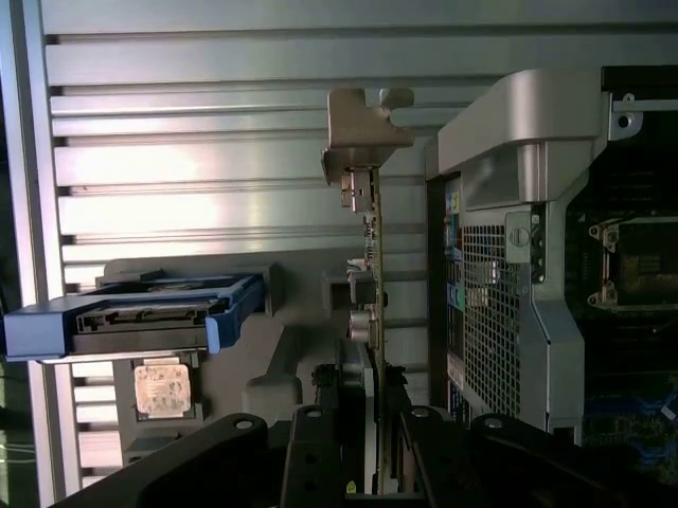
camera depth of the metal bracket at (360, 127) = 0.128 metres
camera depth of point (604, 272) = 0.330 metres
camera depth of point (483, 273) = 0.255 metres
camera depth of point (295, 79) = 0.333 metres
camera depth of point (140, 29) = 0.328 metres
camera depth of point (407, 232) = 0.345 metres
